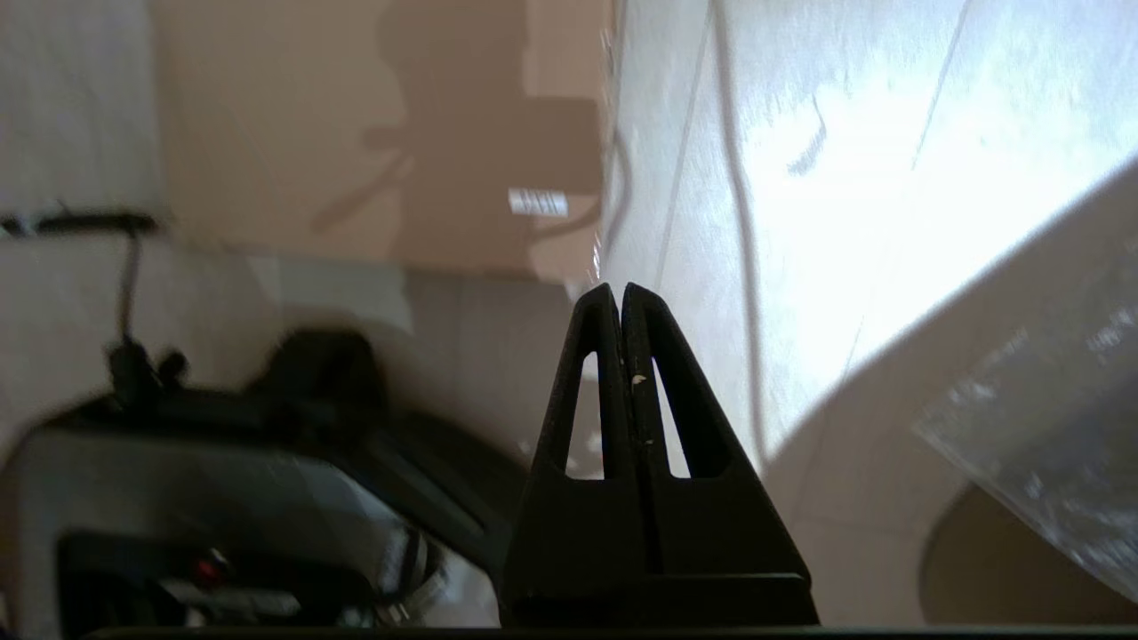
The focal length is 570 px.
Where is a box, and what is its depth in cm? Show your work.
Location: (385, 127)
Edges: (163, 140), (601, 140)
Span in the image = 601 - 163 = 438 px
True span ≈ 34.2 cm
Distance from the camera = focal length × true span / span in the image = 570 × 34.2 / 438 = 44.5 cm
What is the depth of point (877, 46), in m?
0.465
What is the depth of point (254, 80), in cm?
42.3
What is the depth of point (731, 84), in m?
0.491
